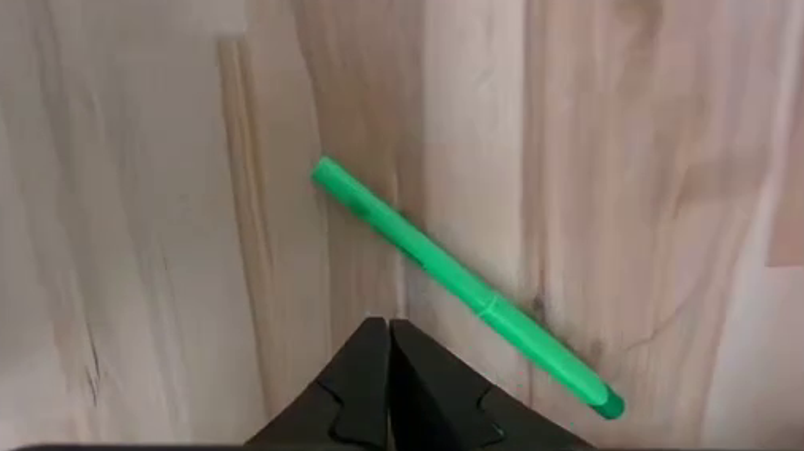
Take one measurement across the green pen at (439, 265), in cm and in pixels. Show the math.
True size ≈ 14.5 cm
Edge pixels: (316, 166), (621, 412)
Size in pixels = √((621 − 316)² + (412 − 166)²) = 392 px
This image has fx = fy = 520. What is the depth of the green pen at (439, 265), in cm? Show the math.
Distance from the camera = focal length × true size ÷ size in pixels = 520 × 14.5 ÷ 392 = 19.2 cm
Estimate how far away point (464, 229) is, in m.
0.18
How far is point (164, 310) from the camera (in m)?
0.19
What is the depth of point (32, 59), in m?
0.17
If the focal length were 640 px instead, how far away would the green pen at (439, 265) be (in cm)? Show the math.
Distance from the camera = focal length × true size ÷ size in pixels = 640 × 14.5 ÷ 392 = 23.7 cm
